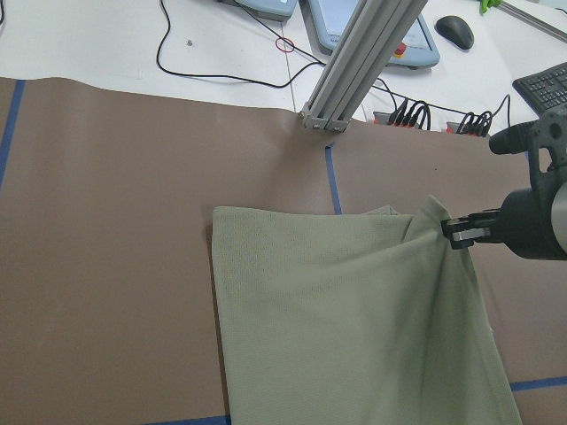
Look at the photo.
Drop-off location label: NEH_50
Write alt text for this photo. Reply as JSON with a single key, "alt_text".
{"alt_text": "A robot gripper holds one corner of a pale green cloth over a brown work surface marked with blue tape."}

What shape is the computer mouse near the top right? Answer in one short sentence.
The mouse is a rounded oval.

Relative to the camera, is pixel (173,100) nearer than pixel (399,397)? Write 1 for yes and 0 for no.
0

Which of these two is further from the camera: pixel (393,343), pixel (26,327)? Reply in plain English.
Between pixel (26,327) and pixel (393,343), the one that lies farther from the camera is pixel (393,343).

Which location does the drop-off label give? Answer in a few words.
NEH_50

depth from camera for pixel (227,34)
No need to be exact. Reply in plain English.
In camera coordinates, pixel (227,34) has a depth of 0.81 m.

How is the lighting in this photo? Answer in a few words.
Bright and fairly even

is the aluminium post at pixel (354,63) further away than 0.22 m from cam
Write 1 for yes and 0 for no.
1

